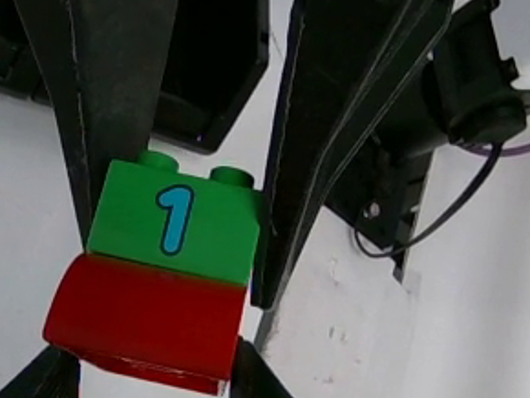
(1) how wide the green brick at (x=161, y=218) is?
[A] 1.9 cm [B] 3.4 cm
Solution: [A] 1.9 cm
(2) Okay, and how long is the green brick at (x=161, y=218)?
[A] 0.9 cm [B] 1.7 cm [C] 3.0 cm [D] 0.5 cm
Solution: [C] 3.0 cm
